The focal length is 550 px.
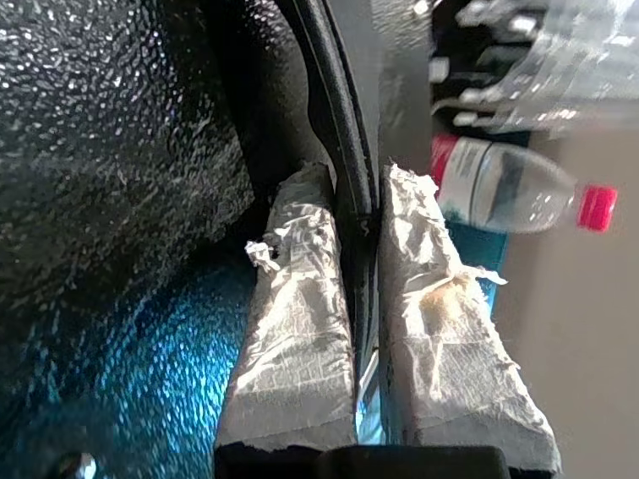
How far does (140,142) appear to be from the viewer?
0.158 metres

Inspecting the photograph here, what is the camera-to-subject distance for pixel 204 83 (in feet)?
0.580

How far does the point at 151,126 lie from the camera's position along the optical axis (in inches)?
6.37

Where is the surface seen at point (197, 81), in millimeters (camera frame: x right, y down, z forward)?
(-40, -51, 174)

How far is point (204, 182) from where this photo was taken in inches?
7.30

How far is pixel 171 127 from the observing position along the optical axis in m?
0.170

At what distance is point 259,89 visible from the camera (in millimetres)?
202

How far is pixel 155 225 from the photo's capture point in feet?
0.551

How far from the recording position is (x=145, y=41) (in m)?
0.152

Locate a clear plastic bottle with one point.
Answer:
[509, 196]
